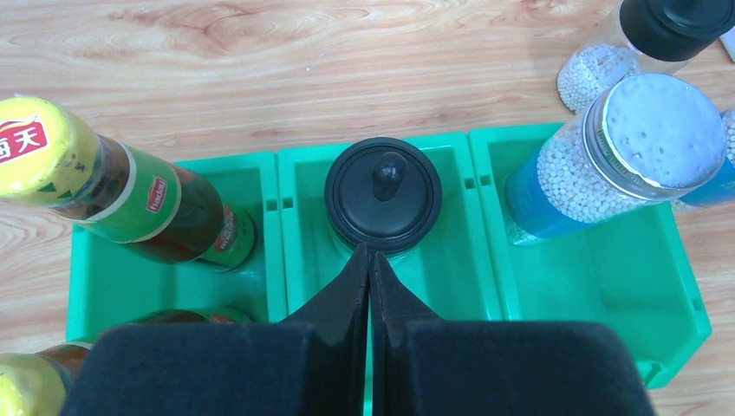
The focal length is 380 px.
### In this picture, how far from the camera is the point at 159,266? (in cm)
approximately 27.7 cm

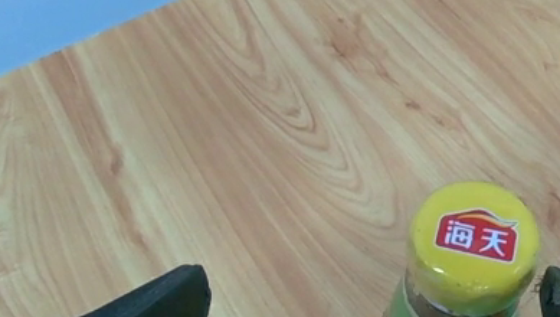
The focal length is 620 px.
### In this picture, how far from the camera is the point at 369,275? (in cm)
approximately 34.2 cm

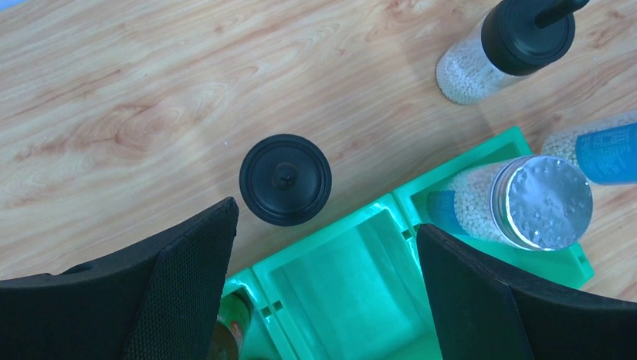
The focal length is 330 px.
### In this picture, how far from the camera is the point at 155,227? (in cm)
approximately 31.8 cm

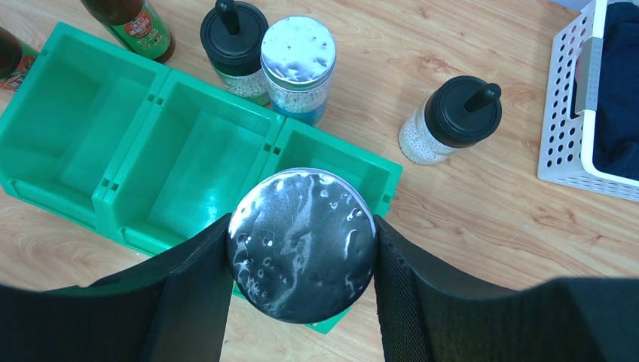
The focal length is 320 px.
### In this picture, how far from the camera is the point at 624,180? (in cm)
approximately 30.7 cm

